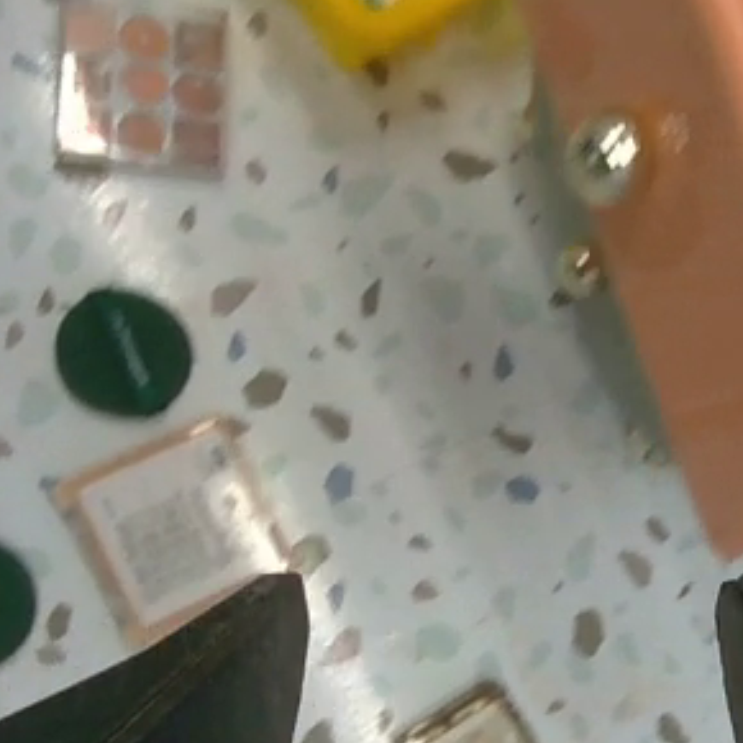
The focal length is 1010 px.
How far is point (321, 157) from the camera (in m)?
0.436
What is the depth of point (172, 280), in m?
0.410
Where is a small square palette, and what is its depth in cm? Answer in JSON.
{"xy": [142, 57], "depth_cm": 40.9}
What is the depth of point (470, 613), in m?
0.439
